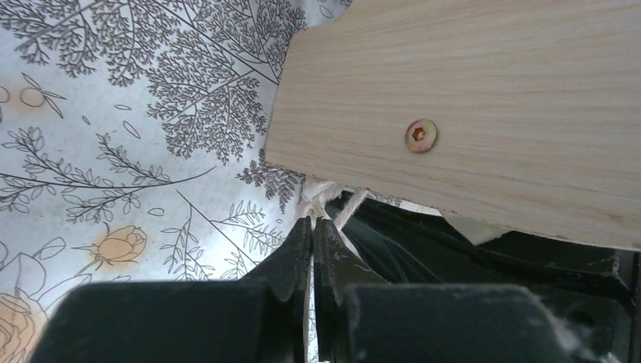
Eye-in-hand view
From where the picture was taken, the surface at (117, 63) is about 0.13 meters away.
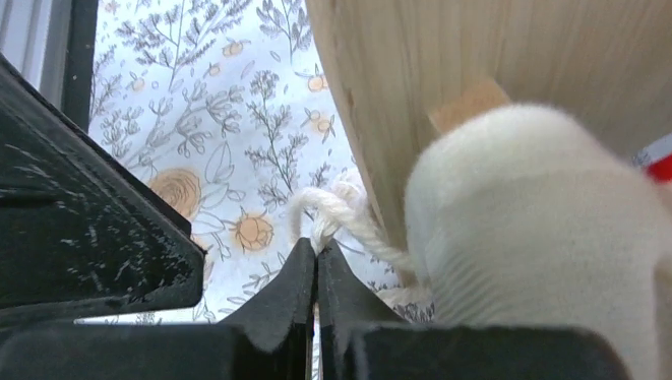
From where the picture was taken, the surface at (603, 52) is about 0.09 meters away.
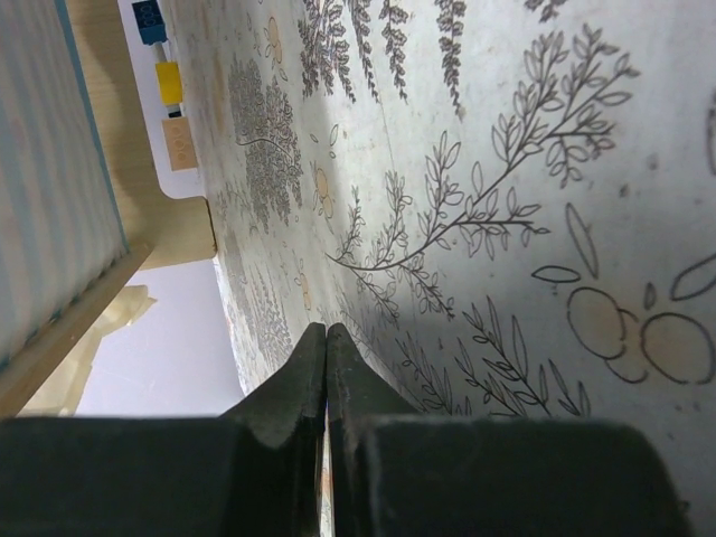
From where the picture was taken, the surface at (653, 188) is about 0.05 meters away.
